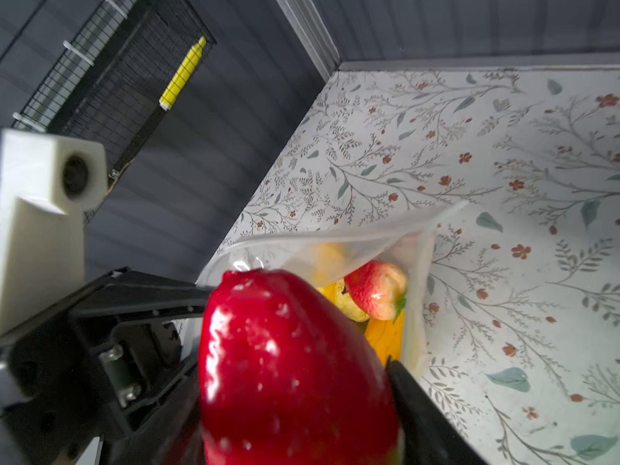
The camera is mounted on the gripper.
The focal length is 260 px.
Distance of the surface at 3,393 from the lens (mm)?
The surface at 3,393 lies at roughly 89 mm from the camera.
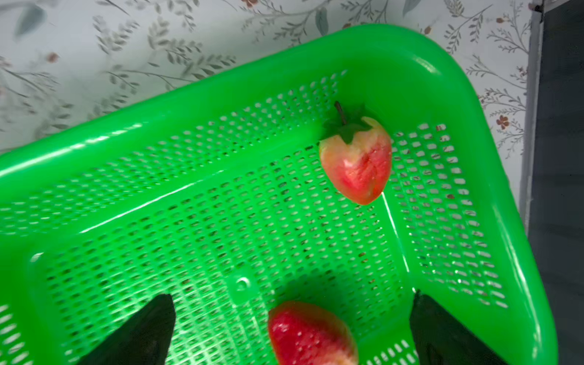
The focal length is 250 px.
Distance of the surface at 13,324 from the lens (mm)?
The surface at 13,324 lies at roughly 188 mm from the camera.
